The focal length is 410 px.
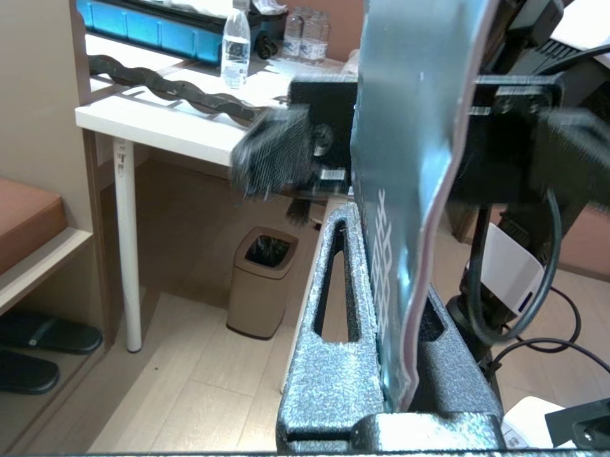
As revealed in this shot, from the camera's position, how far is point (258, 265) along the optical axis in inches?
47.39

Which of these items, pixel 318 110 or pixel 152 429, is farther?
pixel 152 429

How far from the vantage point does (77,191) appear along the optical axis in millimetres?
909

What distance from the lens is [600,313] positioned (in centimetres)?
185.2

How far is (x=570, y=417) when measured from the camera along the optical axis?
0.247 meters

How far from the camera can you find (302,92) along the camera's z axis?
0.173m

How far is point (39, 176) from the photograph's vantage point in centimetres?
90.9

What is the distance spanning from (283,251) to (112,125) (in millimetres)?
653

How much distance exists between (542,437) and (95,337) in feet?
3.704

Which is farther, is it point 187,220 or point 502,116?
point 187,220

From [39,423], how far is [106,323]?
0.872ft

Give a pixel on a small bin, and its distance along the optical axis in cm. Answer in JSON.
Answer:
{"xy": [263, 278], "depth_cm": 120.4}

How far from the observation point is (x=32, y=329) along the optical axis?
107.1cm

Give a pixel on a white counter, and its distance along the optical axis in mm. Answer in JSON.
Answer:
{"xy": [171, 127], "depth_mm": 814}

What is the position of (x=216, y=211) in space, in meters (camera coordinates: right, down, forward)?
(-0.393, -0.073, 1.895)

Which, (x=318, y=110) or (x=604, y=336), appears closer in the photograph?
(x=318, y=110)

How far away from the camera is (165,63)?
1.091 metres

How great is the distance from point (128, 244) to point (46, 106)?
33.5 centimetres

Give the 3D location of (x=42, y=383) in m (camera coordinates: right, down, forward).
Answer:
(-0.616, 0.365, 0.989)
